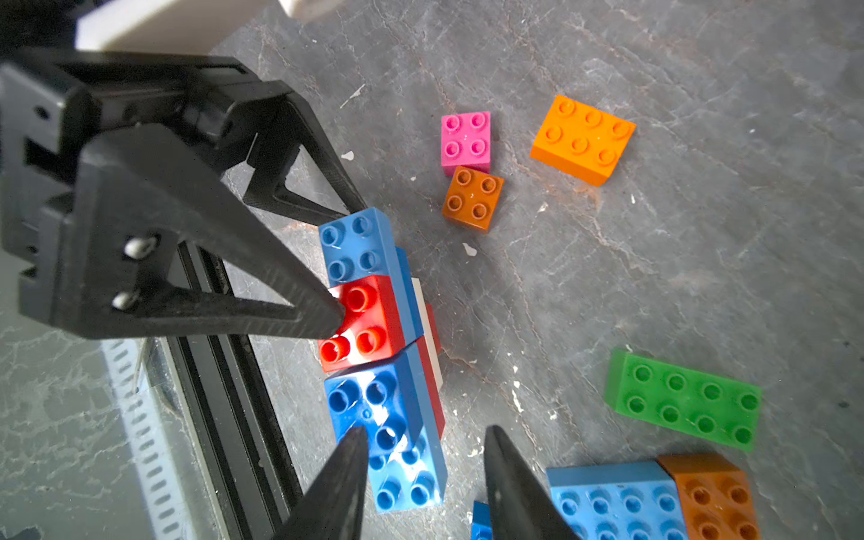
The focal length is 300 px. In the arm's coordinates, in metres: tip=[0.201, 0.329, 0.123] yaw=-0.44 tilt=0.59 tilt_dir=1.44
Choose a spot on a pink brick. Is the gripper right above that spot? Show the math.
Pink brick: at (466, 130)
Where the gripper would land: (459, 365)
Gap right in the picture ≈ 0.008 m
Gap up in the picture ≈ 0.143 m
Picture right, in the arm's axes = (cos(yaw), sin(yaw)) = (cos(-0.44), sin(-0.44)) = (0.905, -0.426)
Picture up, in the arm's axes = (-sin(yaw), cos(yaw)) = (0.426, 0.905)
Move = gap right · picture right + gap up · picture up = 0.008 · (0.905, -0.426) + 0.143 · (0.426, 0.905) = (0.068, 0.126) m
Target = tip + move = (0.201, 0.329) + (0.068, 0.126) = (0.269, 0.455) m
Distance to move = √(0.068² + 0.126²) = 0.143 m
Lined up (within 0.02 m)? 0.143 ≥ 0.02, so no
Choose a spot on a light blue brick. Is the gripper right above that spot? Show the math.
Light blue brick: at (406, 475)
Where the gripper would land: (459, 365)
Gap right in the picture ≈ -0.015 m
Gap up in the picture ≈ -0.028 m
Picture right, in the arm's axes = (cos(yaw), sin(yaw)) = (cos(-0.44), sin(-0.44)) = (0.905, -0.426)
Picture up, in the arm's axes = (-sin(yaw), cos(yaw)) = (0.426, 0.905)
Move = gap right · picture right + gap up · picture up = -0.015 · (0.905, -0.426) + (-0.028) · (0.426, 0.905) = (-0.026, -0.019) m
Target = tip + move = (0.201, 0.329) + (-0.026, -0.019) = (0.175, 0.310) m
Distance to move = √((-0.026)² + (-0.019)²) = 0.032 m
Lined up (within 0.02 m)? 0.032 ≥ 0.02, so no
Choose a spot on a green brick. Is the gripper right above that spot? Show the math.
Green brick: at (700, 403)
Where the gripper would land: (459, 365)
Gap right in the picture ≈ 0.129 m
Gap up in the picture ≈ -0.008 m
Picture right, in the arm's axes = (cos(yaw), sin(yaw)) = (cos(-0.44), sin(-0.44)) = (0.905, -0.426)
Picture up, in the arm's axes = (-sin(yaw), cos(yaw)) = (0.426, 0.905)
Move = gap right · picture right + gap up · picture up = 0.129 · (0.905, -0.426) + (-0.008) · (0.426, 0.905) = (0.113, -0.062) m
Target = tip + move = (0.201, 0.329) + (0.113, -0.062) = (0.314, 0.267) m
Distance to move = √(0.113² + (-0.062)²) = 0.129 m
Lined up (within 0.02 m)? 0.129 ≥ 0.02, so no
